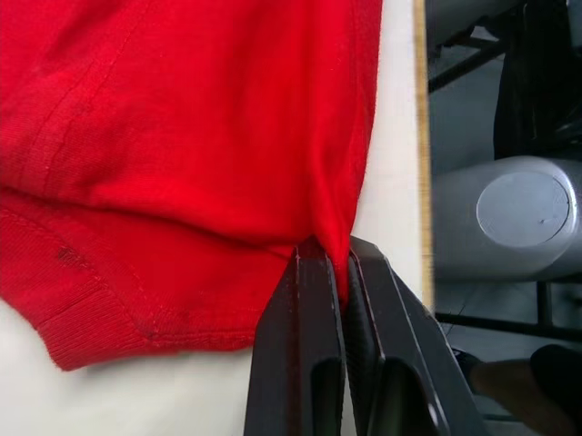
Query: Which is further into the scene, the surface at (67, 153) or the surface at (118, 21)?
Result: The surface at (118, 21).
Query: In terms of distance from the camera, does the surface at (422, 69) exceed the surface at (176, 354)?
Result: Yes.
Query: How far does the surface at (422, 69) sit from the surface at (176, 354) in centimeters? Roughly is fine. Spell it out.
Result: Thirteen centimetres.
